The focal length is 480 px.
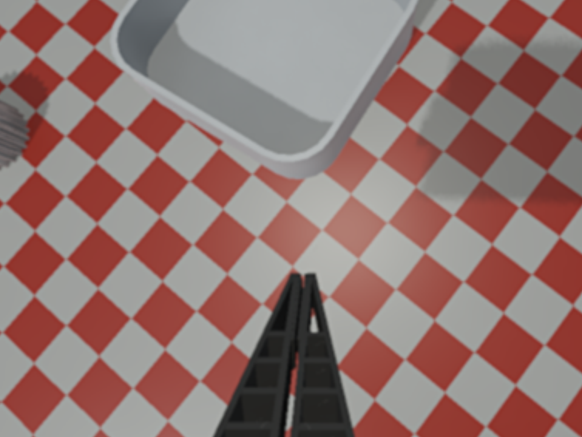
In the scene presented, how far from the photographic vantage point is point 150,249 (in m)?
0.247

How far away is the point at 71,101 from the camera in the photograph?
0.869 feet

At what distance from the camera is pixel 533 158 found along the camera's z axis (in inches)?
8.83

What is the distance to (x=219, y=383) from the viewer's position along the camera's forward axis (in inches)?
9.18

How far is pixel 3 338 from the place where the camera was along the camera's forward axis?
252 mm

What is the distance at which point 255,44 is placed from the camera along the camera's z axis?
251 mm

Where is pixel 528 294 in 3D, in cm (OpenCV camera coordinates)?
(11.1, 3.5, 21.7)

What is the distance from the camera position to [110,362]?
0.795 feet

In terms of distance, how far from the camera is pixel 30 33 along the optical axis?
0.274 meters

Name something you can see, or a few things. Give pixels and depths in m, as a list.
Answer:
- tray [270, 33]: 0.250 m
